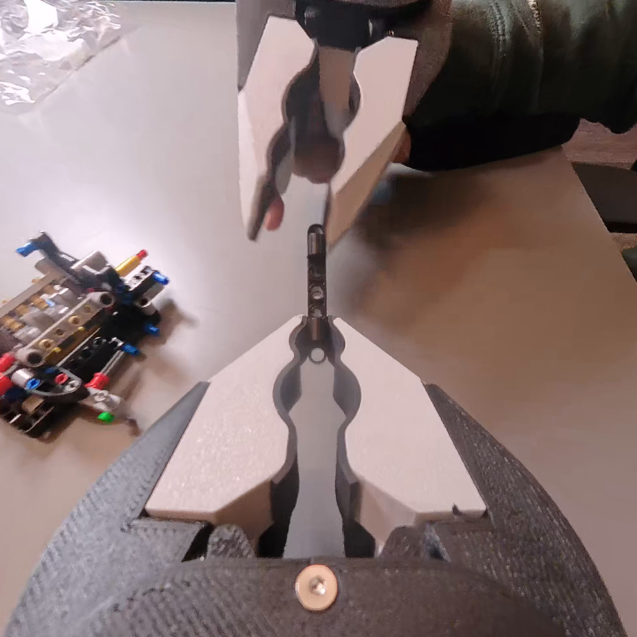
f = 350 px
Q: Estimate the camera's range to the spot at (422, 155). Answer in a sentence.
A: Judging by eye, the spot at (422, 155) is 11.6 inches from the camera.
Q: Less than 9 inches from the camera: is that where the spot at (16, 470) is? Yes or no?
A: Yes.
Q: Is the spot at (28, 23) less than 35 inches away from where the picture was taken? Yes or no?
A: Yes.
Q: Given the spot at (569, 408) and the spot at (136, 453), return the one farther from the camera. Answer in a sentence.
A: When the spot at (569, 408) and the spot at (136, 453) are compared by camera distance, the farther is the spot at (569, 408).
